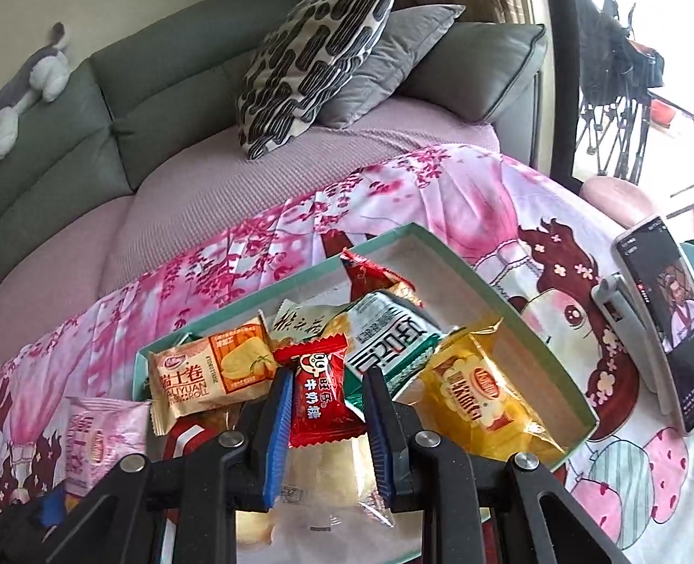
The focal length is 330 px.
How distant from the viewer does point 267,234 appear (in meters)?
0.381

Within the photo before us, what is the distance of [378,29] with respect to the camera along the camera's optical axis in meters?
0.434

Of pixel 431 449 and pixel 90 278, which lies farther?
pixel 90 278

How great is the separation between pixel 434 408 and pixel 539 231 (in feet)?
0.721

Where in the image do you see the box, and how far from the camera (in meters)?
(480,288), 0.233 meters

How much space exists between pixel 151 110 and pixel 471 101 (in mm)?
847

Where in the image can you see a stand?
(629,325)

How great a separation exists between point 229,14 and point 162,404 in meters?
1.098

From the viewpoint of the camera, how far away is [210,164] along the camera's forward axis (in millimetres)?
571

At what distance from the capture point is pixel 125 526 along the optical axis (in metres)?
0.039

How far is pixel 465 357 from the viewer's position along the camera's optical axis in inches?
6.64

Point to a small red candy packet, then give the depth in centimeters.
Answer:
(319, 384), 11.3 centimeters

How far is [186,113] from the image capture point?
76.7 centimetres

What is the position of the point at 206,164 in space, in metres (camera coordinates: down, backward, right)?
(-0.237, -0.585, -0.276)

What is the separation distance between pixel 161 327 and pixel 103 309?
0.500 feet

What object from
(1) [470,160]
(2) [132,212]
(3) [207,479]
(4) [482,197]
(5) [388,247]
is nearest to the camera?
(3) [207,479]

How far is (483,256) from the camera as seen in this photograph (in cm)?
27.8

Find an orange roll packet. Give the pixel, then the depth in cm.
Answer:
(207, 373), 19.4 cm

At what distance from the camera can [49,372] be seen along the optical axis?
29.7 cm

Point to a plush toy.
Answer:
(19,95)

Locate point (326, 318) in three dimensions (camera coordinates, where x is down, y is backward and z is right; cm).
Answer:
(2.6, -23.3, -1.4)

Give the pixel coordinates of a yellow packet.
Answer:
(475, 395)

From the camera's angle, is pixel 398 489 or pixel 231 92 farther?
pixel 231 92
